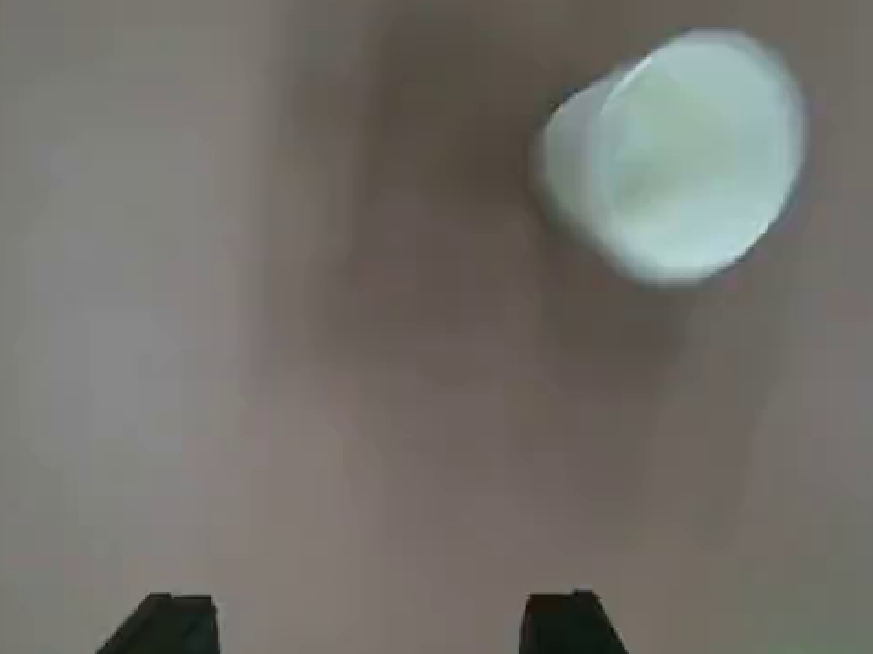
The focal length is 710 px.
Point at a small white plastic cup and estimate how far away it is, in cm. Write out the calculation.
Location: (674, 156)
Endpoints: (629, 66), (739, 259)
Apparent size = sqrt((739 - 629)^2 + (259 - 66)^2) = 222 px
Actual size: about 7.8 cm
Distance from the camera = focal length * actual size / apparent size = 710 * 7.8 / 222 = 24.9 cm
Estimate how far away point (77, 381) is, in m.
0.305
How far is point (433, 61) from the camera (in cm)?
29.1
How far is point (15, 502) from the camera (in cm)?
31.6
